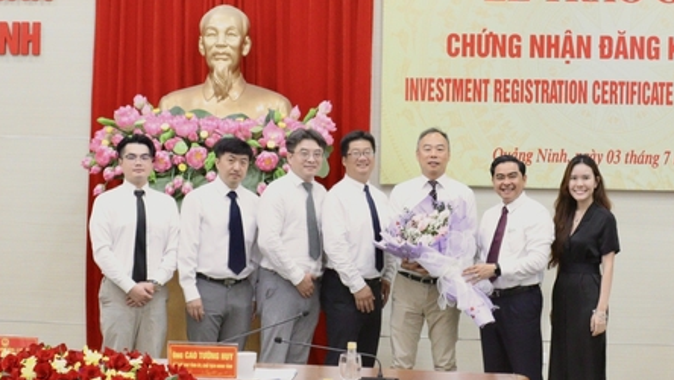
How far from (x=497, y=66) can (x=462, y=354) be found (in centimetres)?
173

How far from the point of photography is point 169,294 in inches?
217

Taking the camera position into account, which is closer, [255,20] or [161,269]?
[161,269]

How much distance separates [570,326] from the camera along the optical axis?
16.7 feet

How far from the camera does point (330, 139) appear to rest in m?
5.92

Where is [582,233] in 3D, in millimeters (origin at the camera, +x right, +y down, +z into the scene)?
(1193, 210, 5070)

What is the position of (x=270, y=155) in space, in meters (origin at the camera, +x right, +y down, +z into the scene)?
(-0.35, -0.18, 5.44)

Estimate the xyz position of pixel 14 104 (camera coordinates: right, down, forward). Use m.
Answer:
(-1.99, -0.53, 6.36)

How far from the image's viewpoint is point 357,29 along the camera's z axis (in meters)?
6.16

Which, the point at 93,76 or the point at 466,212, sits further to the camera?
the point at 93,76

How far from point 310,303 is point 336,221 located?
1.49 feet

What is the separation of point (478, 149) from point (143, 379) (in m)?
3.61

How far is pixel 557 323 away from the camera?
5185 mm

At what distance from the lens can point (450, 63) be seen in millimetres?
6140

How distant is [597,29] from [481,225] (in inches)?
61.4

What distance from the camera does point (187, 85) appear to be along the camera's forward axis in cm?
622

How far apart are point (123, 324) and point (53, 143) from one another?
62.3 inches

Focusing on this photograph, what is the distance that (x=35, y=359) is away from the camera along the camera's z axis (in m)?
2.89

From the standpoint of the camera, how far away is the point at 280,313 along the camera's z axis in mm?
5213

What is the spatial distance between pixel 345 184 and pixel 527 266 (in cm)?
101

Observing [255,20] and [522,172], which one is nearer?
[522,172]
